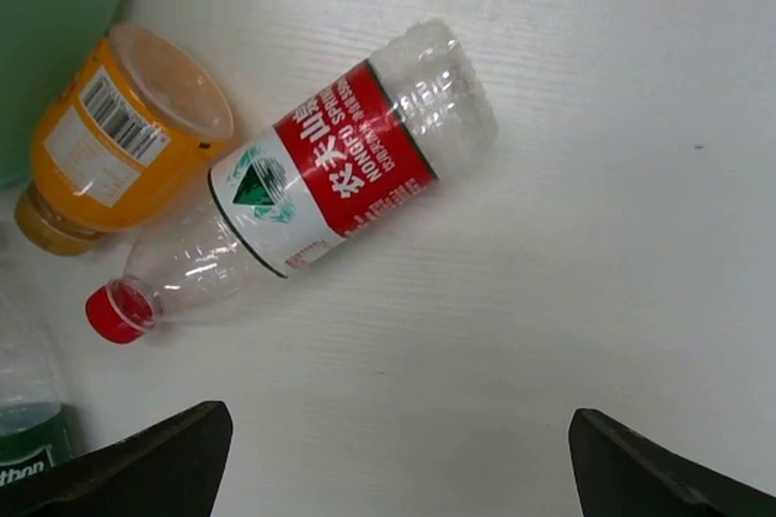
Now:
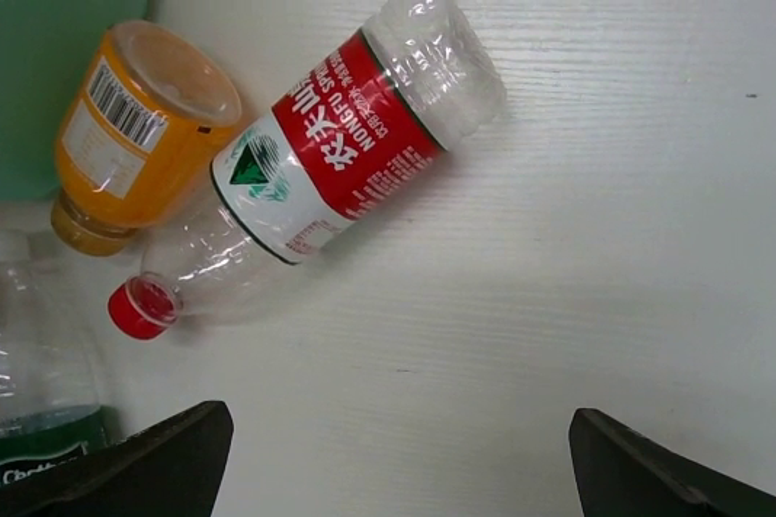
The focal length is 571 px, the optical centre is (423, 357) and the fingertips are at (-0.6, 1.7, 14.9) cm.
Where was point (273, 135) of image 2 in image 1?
[280, 159]
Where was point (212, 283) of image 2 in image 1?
[198, 294]
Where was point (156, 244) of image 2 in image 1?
[141, 252]
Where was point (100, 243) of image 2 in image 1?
[69, 243]
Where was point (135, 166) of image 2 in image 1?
[129, 177]
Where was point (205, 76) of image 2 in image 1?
[198, 86]
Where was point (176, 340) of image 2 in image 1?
[148, 341]
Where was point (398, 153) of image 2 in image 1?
[400, 184]
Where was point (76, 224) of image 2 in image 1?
[45, 223]
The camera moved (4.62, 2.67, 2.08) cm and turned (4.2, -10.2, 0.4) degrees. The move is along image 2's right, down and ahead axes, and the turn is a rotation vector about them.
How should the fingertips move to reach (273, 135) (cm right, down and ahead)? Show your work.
In image 1: (280, 159)
Lens distortion: small
Without the rotation = (280, 159) rotated by (-4.2, 10.2, -0.4) degrees = (385, 210)
Shift in x = 385 - 273 = 112 px
Pixels from centre = 385 - 423 = -38 px
Depth = (focal length * move right - pixels from centre * move ahead) / shift = (571 * 4.62 - (-38) * 2.08) / 112 = (2638.02 - (-79.04)) / 112 = 2717.06 / 112 = 24.3 cm
Right of the camera = (x - centre x) * depth / focal length = (273 - 423) * 24.3 / 571 = -6.4 cm
Down from the camera = (y - centre y) * depth / focal length = (135 - 357) * 24.3 / 571 = -9.4 cm
From the fingertips = (right, down, depth) - fingertips = (-6.4, -9.4, 24.3) - (-0.6, 1.7, 14.9) = (-5.8, -11.1, 9.4) cm
Would closing now pinch that exact spot? no
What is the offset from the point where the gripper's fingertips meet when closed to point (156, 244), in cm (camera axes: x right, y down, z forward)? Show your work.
In image 1: (141, 252)
Lens distortion: small
Without the rotation = (141, 252) rotated by (-4.2, 10.2, -0.4) degrees = (260, 302)
Shift in x = 260 - 156 = 104 px
Pixels from centre = 260 - 423 = -163 px
Depth = (focal length * move right - pixels from centre * move ahead) / shift = (571 * 4.62 - (-163) * 2.08) / 104 = (2638.02 - (-339.04)) / 104 = 2977.06 / 104 = 28.6 cm
Right of the camera ~ -13.6 cm
Down from the camera ~ -5.7 cm
From the fingertips = (right, down, depth) - fingertips = (-13.6, -5.7, 28.6) - (-0.6, 1.7, 14.9) = (-13.0, -7.4, 13.7) cm
Would closing now pinch that exact spot? no
